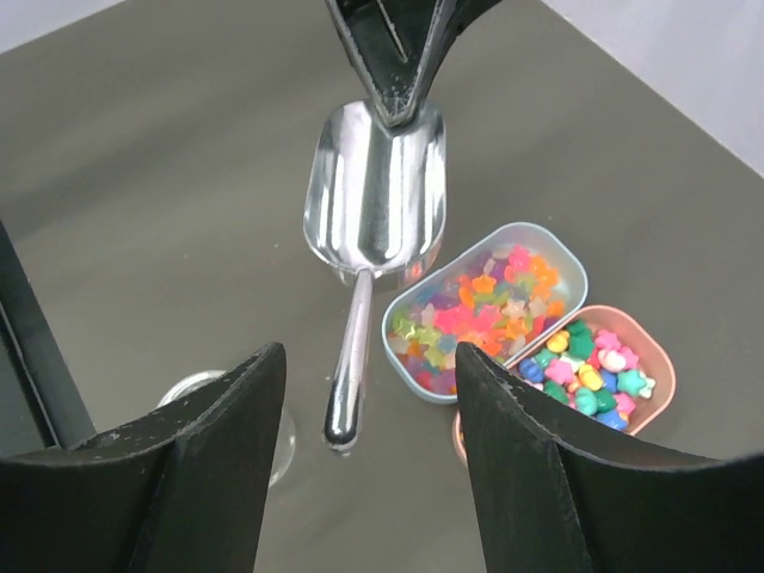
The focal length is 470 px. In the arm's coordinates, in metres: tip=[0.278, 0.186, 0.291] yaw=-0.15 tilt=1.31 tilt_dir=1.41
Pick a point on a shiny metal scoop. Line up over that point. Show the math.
Shiny metal scoop: at (377, 191)
Spot straight below the gripper: (370, 353)
Gap right in the picture ~ 0.003 m
Gap up in the picture ~ 0.082 m
Picture right, in the arm's axes = (cos(yaw), sin(yaw)) = (cos(-0.15), sin(-0.15)) = (0.989, -0.149)
Picture up, in the arm's axes = (-sin(yaw), cos(yaw)) = (0.149, 0.989)
Move = gap right * picture right + gap up * picture up = 0.003 * (0.989, -0.149) + 0.082 * (0.149, 0.989) = (0.015, 0.081) m
Goal = tip + move = (0.278, 0.186) + (0.015, 0.081) = (0.293, 0.267) m
Length of the move = sqrt(0.015**2 + 0.081**2) = 0.082 m
Lined up before moving (within 0.02 m)? 0.082 >= 0.02, so no
